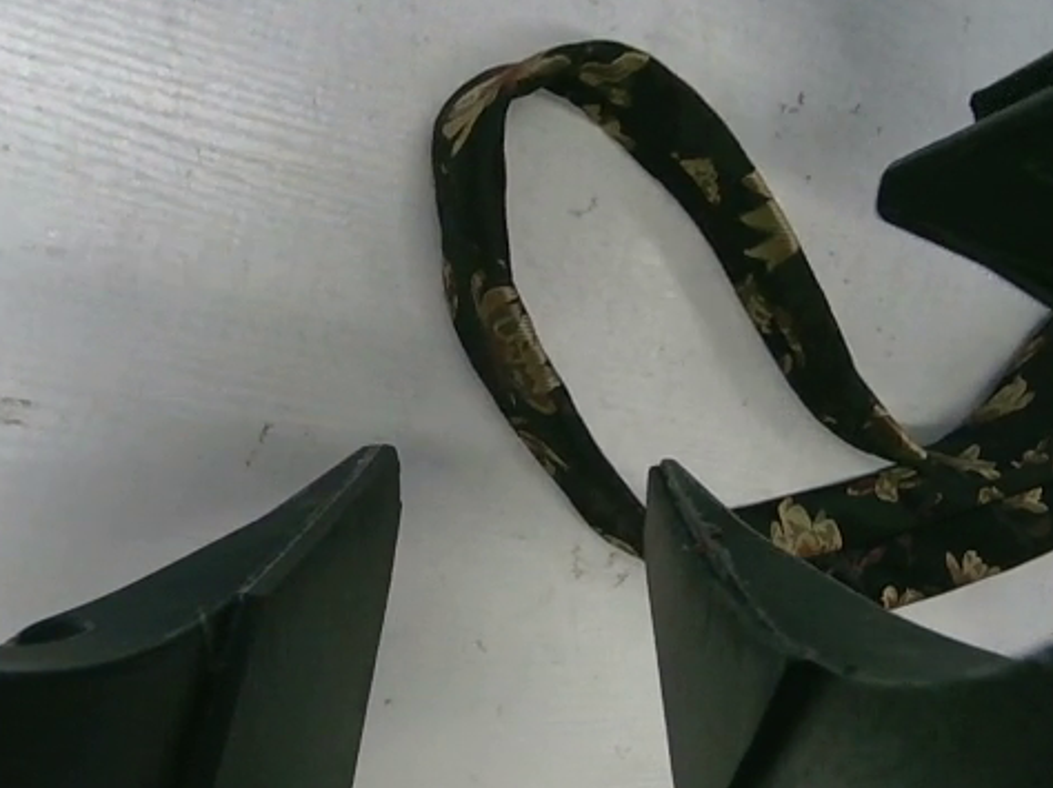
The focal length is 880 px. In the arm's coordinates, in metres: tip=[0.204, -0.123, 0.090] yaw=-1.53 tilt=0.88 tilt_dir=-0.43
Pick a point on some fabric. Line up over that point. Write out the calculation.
Fabric: pixel (1045, 467)
Spot straight below the gripper: (379, 403)
Error right in the picture ≈ 0.262 m
Error up in the picture ≈ -0.043 m
Picture right, in the arm's axes = (cos(yaw), sin(yaw)) = (cos(-1.53), sin(-1.53)) = (0.041, -0.999)
Picture up, in the arm's axes = (-sin(yaw), cos(yaw)) = (0.999, 0.041)
Move = error right · picture right + error up · picture up = 0.262 · (0.041, -0.999) + (-0.043) · (0.999, 0.041) = (-0.032, -0.264) m
Target = tip + move = (0.204, -0.123) + (-0.032, -0.264) = (0.172, -0.387) m
Distance to move = √((-0.032)² + (-0.264)²) = 0.266 m
Lined up before moving (within 0.02 m)? 0.266 ≥ 0.02, so no
